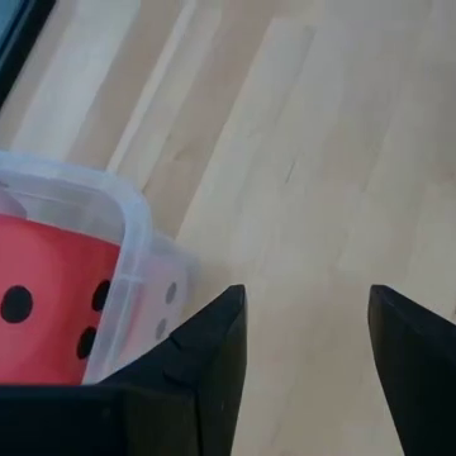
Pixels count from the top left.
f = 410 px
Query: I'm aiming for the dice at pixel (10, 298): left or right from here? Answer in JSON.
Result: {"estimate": "left"}
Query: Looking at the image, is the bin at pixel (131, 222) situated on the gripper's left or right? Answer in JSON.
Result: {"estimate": "left"}
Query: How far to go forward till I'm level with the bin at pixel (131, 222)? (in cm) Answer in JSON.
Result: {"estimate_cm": 9.8}
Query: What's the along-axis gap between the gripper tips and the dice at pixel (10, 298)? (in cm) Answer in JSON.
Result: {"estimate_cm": 7.4}
